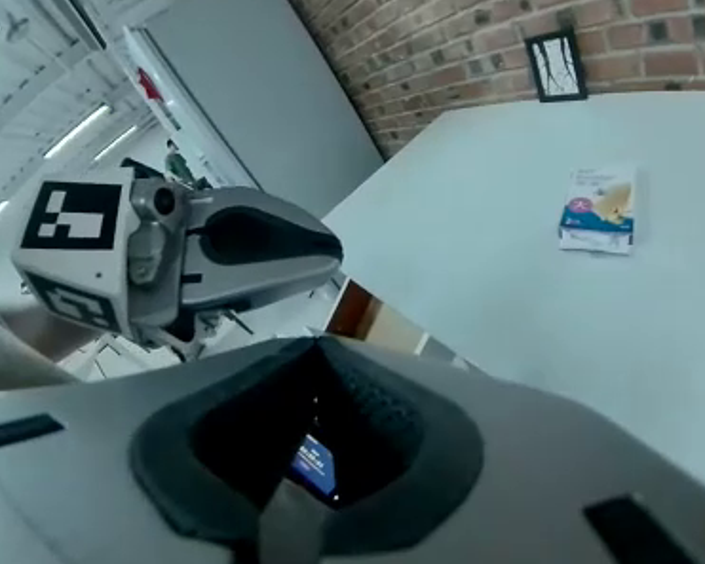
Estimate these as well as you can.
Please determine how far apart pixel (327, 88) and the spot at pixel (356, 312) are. 795 mm
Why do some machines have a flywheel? A flywheel stores rotational energy and helps keep the machine's speed steady.
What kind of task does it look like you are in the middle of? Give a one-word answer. Manipulation
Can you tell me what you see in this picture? A white table against a brick wall holds a small box and a black picture frame, with two grey grippers in the foreground, one of them carrying black-and-white square markers.
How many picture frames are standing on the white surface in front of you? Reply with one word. One
